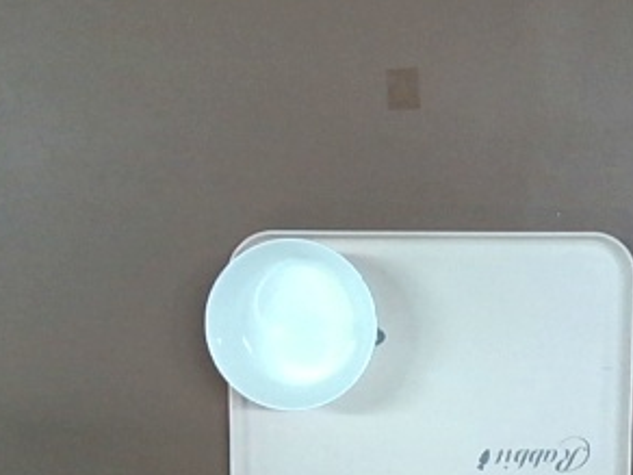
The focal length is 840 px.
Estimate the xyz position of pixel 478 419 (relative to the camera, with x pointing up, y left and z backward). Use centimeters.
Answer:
(-13.8, -12.3, -62.0)

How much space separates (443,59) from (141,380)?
0.33 m

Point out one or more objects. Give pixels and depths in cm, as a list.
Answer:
- cream tray [519,374]: 61.8 cm
- white bowl [285,326]: 61.5 cm

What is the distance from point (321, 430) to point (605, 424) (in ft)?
0.71

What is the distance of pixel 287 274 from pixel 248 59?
0.531ft

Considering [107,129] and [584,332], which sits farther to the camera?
[107,129]

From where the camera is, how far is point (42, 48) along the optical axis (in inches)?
26.00

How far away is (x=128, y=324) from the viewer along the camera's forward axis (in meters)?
0.65

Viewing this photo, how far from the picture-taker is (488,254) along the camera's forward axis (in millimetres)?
624

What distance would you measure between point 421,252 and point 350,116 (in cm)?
11.4

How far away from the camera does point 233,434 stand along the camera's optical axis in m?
0.64

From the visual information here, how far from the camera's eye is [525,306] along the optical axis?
2.033 ft

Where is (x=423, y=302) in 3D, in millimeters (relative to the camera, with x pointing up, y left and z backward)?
(-49, -81, -627)

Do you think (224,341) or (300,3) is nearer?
(224,341)

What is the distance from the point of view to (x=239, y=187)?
64.4cm

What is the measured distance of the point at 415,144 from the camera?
2.078 ft

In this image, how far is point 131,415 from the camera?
2.116 feet
